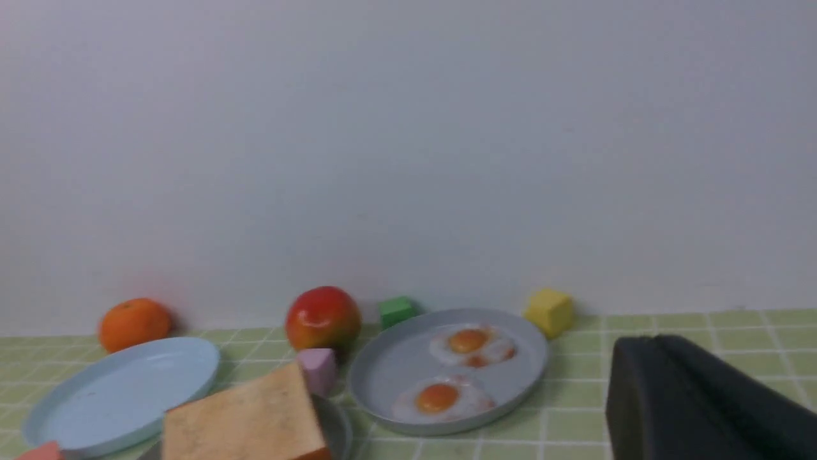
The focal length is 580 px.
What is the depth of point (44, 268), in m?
0.780
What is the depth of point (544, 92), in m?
0.528
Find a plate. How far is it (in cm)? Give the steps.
Location: (396, 363)
Edge pixels: (349, 391), (548, 351)
Size in pixels = √((548 - 349)² + (391 - 351)²) = 203 px
Real size ≈ 18.4 cm
Depth = focal length · real size / size in pixels = 580 · 18.4 / 203 = 52.6 cm
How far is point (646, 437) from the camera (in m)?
0.082
